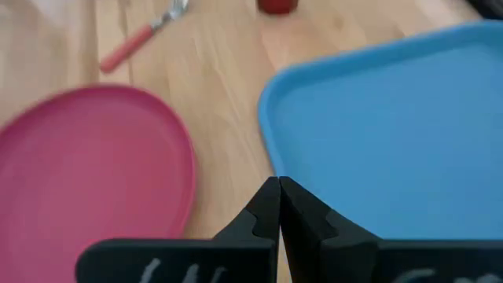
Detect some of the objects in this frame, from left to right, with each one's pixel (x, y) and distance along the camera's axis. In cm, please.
pink plate: [81, 168], 28.8 cm
blue tray: [403, 139], 27.8 cm

